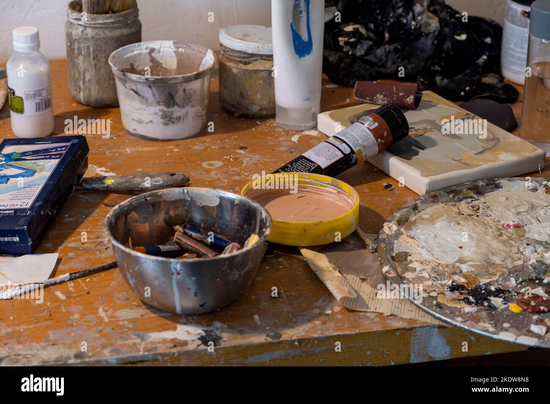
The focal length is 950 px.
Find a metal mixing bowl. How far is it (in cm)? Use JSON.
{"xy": [187, 273], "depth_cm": 71.0}
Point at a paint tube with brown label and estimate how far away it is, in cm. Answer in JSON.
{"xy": [352, 144], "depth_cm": 92.0}
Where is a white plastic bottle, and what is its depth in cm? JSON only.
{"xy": [29, 85], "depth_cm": 95.4}
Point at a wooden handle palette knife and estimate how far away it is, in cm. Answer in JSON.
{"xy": [135, 181], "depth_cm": 88.1}
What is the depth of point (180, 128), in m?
0.992
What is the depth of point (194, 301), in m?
0.731
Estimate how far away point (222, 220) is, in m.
0.800
